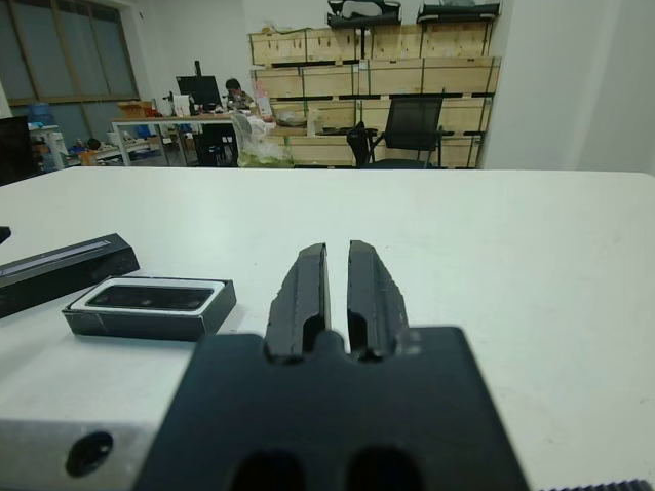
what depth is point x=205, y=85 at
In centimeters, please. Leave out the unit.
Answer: 349.1
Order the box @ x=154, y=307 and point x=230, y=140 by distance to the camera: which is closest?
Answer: box @ x=154, y=307
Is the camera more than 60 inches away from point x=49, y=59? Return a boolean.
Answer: True
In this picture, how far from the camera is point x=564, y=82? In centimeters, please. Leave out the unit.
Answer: 186.4
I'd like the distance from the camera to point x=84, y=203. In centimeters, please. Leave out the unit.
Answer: 52.7
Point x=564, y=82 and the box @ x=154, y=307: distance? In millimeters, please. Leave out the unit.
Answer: 2516
